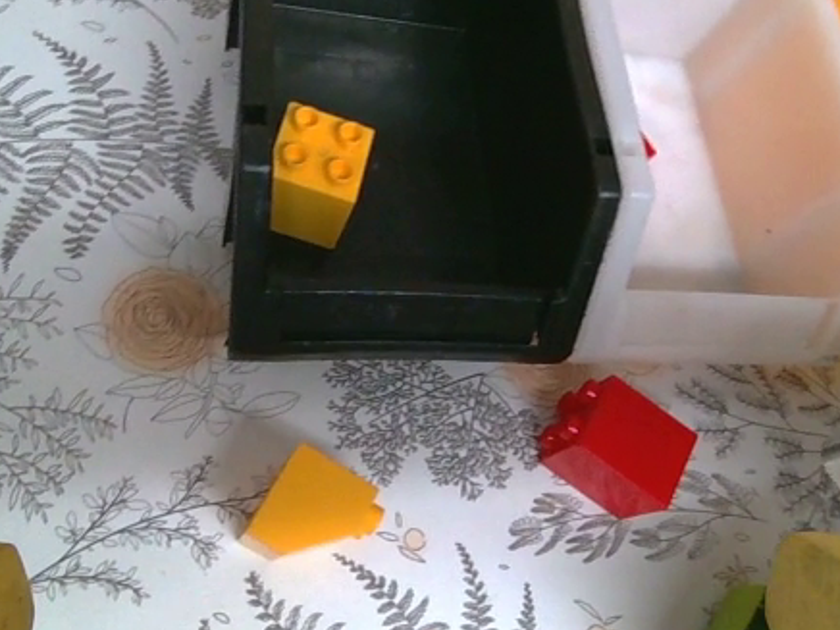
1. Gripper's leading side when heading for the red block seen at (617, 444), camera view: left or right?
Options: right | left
right
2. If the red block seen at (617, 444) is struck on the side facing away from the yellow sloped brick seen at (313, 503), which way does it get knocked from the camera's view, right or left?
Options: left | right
left
